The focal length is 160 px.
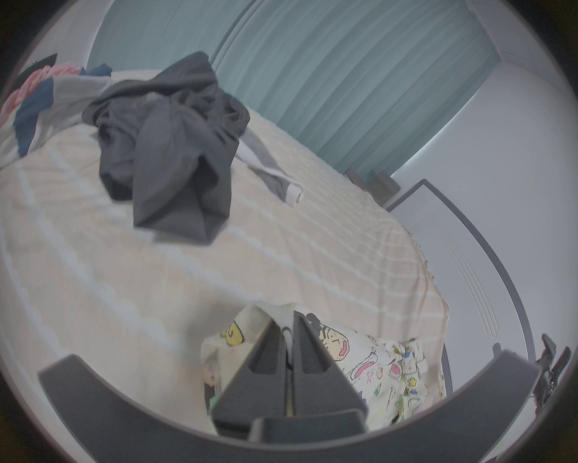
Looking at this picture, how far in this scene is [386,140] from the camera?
1110 mm

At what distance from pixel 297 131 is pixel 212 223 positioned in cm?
119.9

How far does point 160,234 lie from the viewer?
0.150 metres

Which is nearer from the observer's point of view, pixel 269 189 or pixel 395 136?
pixel 269 189

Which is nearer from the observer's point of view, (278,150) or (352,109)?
(278,150)

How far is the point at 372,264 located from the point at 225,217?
43.1 centimetres

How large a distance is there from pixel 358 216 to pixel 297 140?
0.861 metres

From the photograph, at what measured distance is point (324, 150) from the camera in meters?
1.198

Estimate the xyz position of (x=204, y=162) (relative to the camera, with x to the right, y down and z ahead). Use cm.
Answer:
(-7.5, -6.2, 12.3)

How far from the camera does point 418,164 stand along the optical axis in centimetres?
105.8

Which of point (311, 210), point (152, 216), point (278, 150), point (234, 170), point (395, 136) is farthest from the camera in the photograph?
point (395, 136)

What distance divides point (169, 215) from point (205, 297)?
0.296 feet

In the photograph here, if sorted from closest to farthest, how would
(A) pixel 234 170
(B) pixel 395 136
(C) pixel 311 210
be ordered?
(A) pixel 234 170, (C) pixel 311 210, (B) pixel 395 136

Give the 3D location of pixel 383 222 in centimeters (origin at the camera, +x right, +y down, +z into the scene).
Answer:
(44.7, -3.8, 66.5)

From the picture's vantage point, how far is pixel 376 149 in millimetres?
1185

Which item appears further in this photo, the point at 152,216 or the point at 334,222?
the point at 334,222

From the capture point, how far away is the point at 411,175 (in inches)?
43.08

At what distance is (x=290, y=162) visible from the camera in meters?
0.546

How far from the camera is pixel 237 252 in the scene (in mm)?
203

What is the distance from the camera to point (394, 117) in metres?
0.944

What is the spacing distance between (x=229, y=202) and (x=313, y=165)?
0.655 m

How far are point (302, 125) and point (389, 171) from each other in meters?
0.958

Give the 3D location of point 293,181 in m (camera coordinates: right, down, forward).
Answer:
(0.011, -0.121, 0.372)
